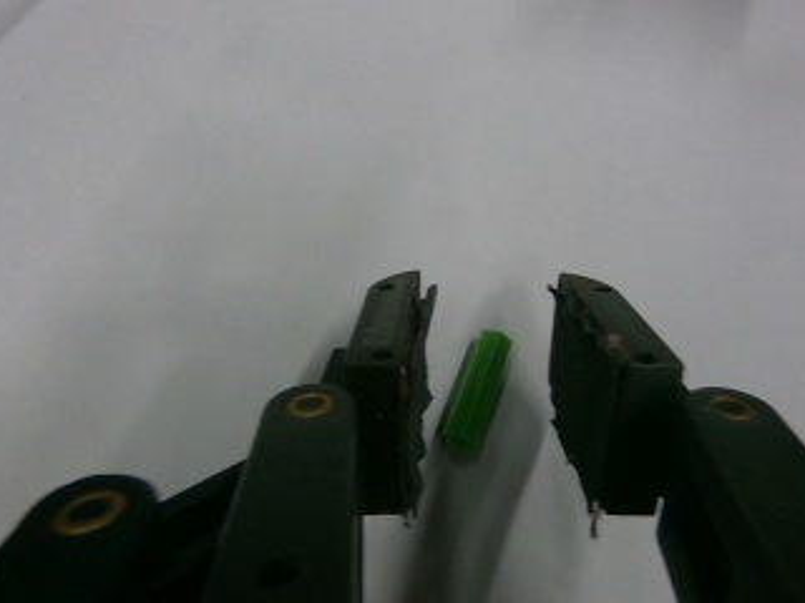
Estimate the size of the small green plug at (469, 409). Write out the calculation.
Actual size: about 2.8 cm
Edge pixels: (450, 458), (501, 332)
Apparent size = sqrt((501 - 450)^2 + (458 - 332)^2) = 136 px
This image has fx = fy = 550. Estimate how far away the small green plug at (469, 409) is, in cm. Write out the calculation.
Distance from the camera = focal length * actual size / apparent size = 550 * 2.8 / 136 = 11.3 cm
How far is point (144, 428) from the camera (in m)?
0.103
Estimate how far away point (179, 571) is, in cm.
5.9
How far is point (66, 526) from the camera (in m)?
0.053
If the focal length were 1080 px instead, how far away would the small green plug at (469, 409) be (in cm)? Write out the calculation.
Distance from the camera = focal length * actual size / apparent size = 1080 * 2.8 / 136 = 22.2 cm
